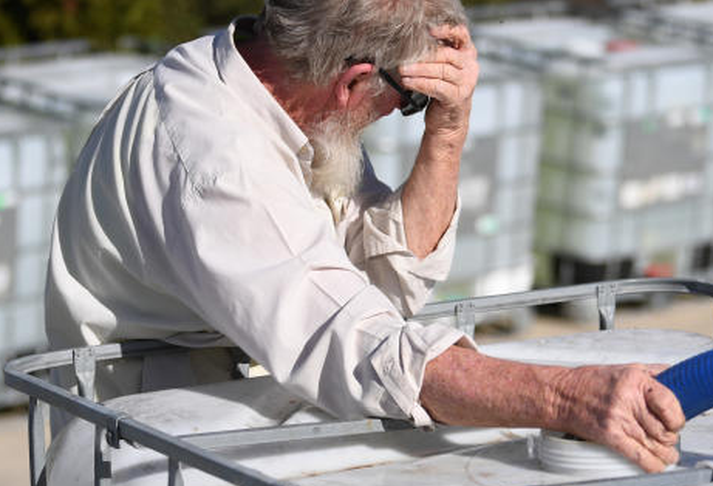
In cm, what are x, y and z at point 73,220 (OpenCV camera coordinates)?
(-38, -3, 266)

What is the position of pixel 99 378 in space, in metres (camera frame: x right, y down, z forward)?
(-0.37, 0.19, 2.82)

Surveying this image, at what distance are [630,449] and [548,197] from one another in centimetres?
749

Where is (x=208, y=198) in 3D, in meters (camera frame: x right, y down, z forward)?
(-0.18, -0.05, 2.36)

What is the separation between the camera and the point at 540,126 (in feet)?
30.5

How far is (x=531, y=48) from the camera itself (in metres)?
9.57

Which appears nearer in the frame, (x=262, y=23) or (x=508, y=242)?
(x=262, y=23)

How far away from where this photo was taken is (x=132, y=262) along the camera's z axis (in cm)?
257

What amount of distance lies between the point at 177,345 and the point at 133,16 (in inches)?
352

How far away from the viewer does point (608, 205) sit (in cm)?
940

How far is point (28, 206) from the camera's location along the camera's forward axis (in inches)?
306

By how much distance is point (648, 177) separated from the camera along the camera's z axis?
31.2ft

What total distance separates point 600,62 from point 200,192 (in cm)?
715

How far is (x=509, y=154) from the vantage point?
357 inches

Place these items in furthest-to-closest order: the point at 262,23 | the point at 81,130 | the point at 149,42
the point at 149,42 → the point at 81,130 → the point at 262,23

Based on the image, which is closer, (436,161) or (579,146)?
(436,161)

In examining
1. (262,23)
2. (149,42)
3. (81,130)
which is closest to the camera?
(262,23)

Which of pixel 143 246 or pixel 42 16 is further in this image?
pixel 42 16

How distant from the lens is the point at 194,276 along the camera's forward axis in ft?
7.71

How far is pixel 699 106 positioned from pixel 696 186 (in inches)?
16.1

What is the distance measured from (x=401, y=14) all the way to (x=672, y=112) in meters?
7.19

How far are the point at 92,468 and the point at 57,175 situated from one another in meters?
5.57

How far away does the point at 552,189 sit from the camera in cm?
953
